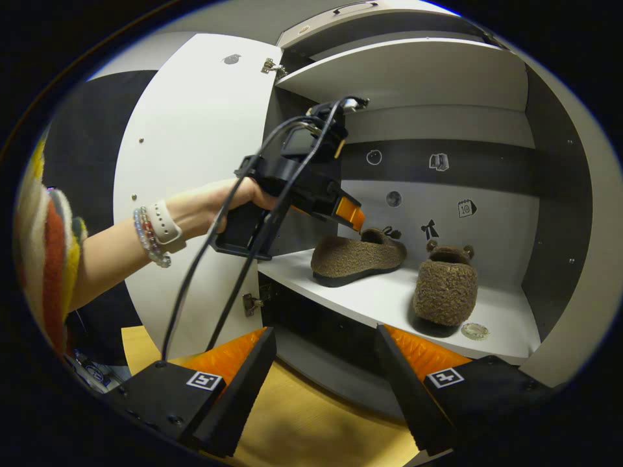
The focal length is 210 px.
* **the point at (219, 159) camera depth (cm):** 30.8
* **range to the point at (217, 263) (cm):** 33.7
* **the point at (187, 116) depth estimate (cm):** 24.4
